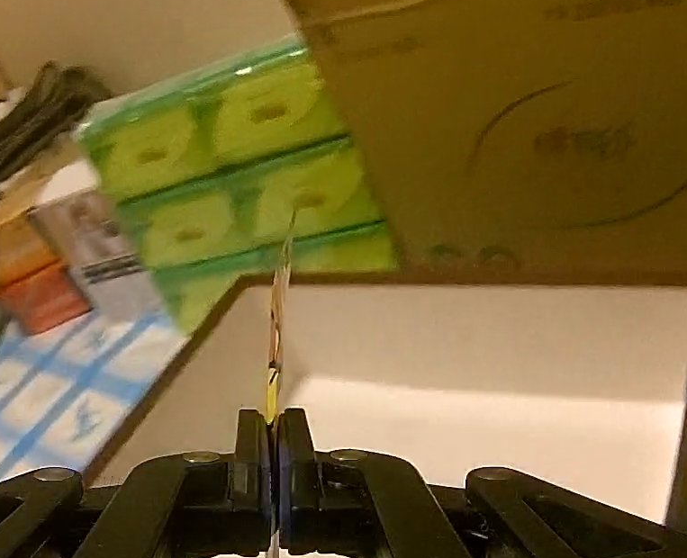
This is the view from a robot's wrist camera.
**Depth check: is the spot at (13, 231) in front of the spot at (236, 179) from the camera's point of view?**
No

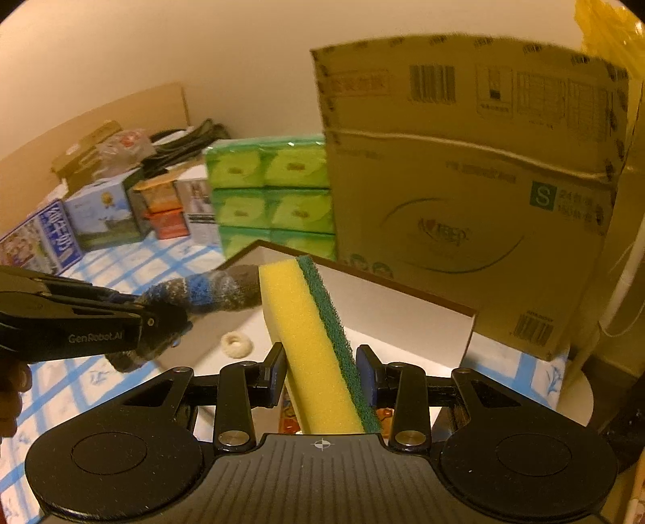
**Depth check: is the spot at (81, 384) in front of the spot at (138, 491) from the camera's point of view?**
No

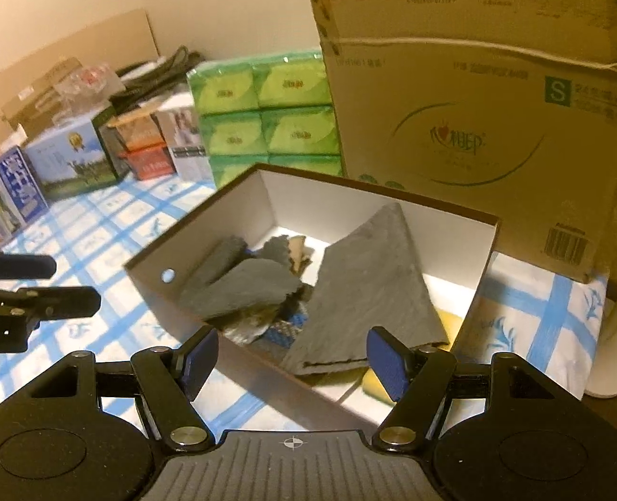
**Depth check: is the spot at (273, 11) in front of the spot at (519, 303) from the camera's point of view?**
No

